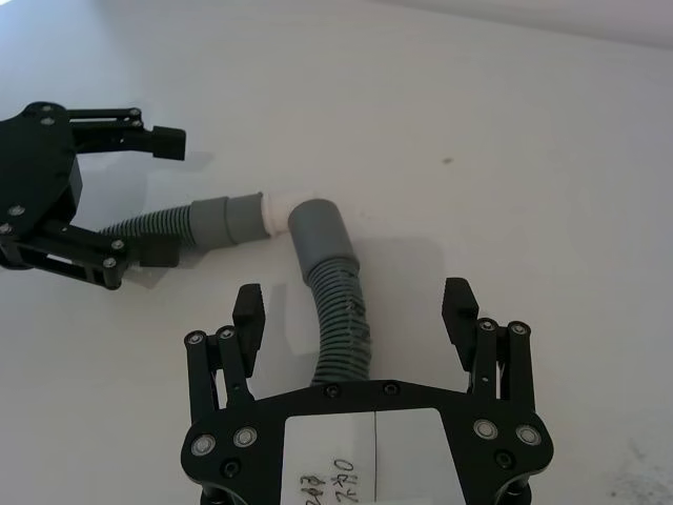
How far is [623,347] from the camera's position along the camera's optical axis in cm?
16.3

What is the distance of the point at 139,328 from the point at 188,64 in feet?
0.723

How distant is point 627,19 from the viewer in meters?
0.265

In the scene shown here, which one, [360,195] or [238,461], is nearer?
[238,461]

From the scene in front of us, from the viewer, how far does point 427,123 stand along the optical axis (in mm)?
244

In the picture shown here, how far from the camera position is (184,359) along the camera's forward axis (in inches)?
7.46

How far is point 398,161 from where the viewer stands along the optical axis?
0.762 ft

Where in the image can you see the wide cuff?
(315, 236)

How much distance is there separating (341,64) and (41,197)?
20.5 centimetres

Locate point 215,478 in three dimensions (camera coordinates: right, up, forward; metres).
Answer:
(-0.028, -0.052, 0.094)

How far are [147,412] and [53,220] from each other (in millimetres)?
91

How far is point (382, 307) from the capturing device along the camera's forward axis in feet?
0.615

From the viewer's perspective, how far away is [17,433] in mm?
184

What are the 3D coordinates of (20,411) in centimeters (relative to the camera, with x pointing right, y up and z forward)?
(-14.7, -7.4, 18.9)

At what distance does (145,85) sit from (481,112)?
24.7 centimetres

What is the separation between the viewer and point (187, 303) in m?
0.205

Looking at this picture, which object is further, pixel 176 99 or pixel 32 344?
pixel 176 99

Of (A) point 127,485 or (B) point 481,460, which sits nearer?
(B) point 481,460
